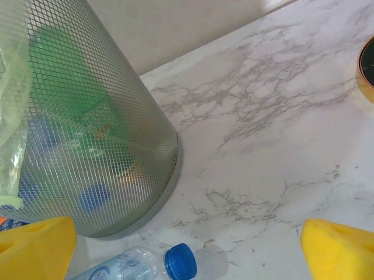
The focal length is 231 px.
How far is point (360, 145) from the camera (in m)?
0.235
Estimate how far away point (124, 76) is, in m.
0.233
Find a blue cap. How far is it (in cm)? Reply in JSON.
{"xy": [180, 261], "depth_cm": 20.8}
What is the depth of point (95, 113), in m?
0.204
